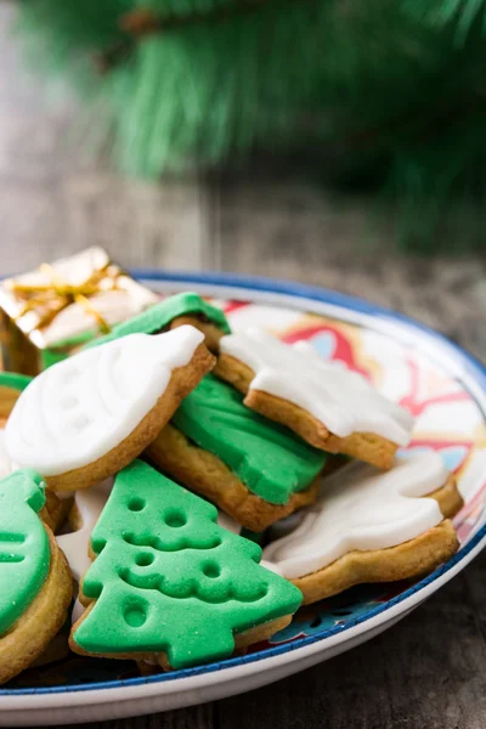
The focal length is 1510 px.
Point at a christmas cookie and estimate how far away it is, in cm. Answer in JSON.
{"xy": [173, 580], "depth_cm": 38.2}
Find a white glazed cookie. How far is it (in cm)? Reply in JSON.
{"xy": [103, 406], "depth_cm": 42.5}
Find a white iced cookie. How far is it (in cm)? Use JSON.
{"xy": [316, 396], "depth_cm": 44.5}
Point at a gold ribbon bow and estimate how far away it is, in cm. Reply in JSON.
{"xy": [65, 294], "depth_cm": 49.5}
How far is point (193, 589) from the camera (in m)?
0.38
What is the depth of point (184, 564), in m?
0.39
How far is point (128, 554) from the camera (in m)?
0.39
